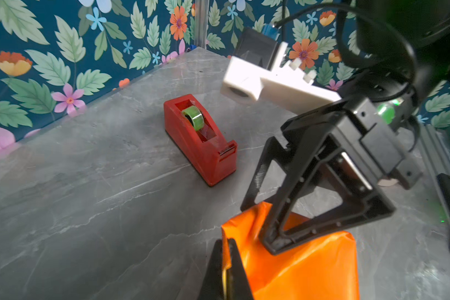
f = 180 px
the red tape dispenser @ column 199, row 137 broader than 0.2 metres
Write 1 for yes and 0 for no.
0
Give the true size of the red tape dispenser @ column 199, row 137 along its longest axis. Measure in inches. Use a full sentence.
The real-world length of the red tape dispenser @ column 199, row 137 comes to approximately 6.3 inches.
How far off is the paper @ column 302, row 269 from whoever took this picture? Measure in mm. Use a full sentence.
Measured from the camera, the paper @ column 302, row 269 is 125 millimetres away.
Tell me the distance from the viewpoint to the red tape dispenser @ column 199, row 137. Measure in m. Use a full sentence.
The red tape dispenser @ column 199, row 137 is at a depth of 0.297 metres.
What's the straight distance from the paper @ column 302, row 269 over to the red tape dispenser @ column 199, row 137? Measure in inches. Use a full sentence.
Going straight from the paper @ column 302, row 269 to the red tape dispenser @ column 199, row 137 covers 8.5 inches.
